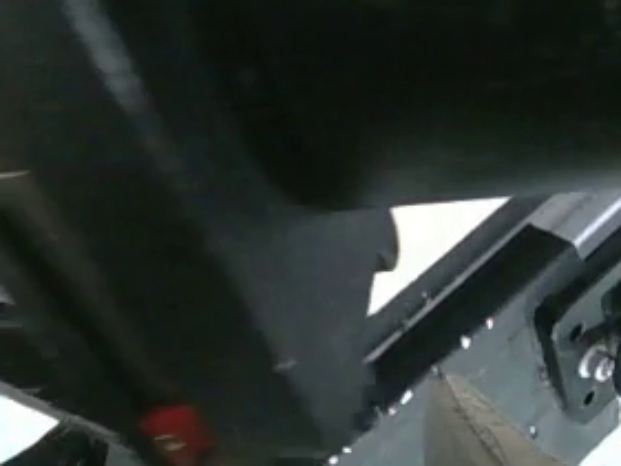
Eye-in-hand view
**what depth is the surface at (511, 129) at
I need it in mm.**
61 mm

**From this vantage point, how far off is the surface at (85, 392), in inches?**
3.2 in

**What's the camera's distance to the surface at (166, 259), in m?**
0.063 m

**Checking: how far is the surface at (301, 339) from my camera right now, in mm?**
73 mm

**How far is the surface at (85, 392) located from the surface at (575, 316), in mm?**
258 mm

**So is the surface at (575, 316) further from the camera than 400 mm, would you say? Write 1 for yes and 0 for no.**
0

